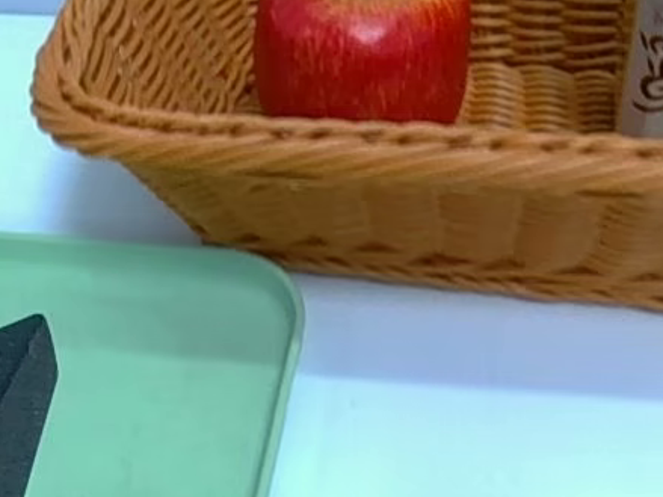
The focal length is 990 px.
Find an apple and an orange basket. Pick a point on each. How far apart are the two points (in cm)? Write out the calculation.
Apple: at (363, 37), depth ≈ 32.7 cm
Orange basket: at (517, 203), depth ≈ 30.0 cm
Difference across the image ≈ 7.6 cm
Depth difference = 32.7 − 30.0 = 2.7 cm
Straight-line distance = √(difference across the image² + depth difference²) = √(7.6² + 2.7²) = 8.1 cm
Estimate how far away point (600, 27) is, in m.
0.408
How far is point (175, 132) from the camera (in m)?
0.284
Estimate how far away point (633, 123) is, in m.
0.353
